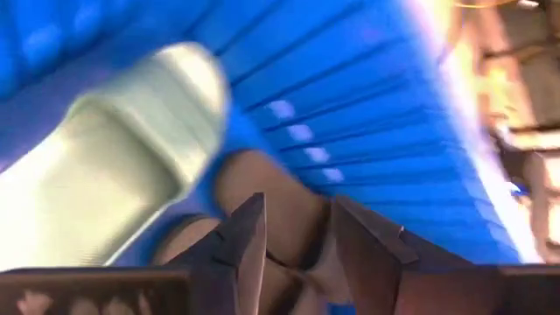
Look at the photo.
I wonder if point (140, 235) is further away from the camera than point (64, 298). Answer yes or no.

yes

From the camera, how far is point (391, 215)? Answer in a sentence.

From the viewpoint of this photo, point (391, 215) is 12.3 in away.

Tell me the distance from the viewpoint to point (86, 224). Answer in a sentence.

Point (86, 224) appears at a camera distance of 8.2 in.

